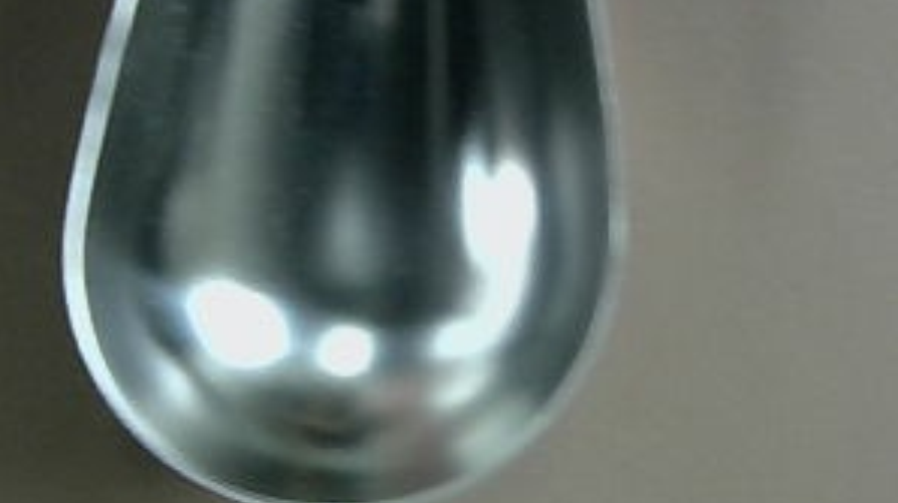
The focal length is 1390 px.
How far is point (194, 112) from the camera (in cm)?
26.1
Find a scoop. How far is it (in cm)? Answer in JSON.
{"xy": [342, 221], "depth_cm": 26.7}
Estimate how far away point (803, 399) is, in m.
0.304
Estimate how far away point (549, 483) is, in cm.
30.3
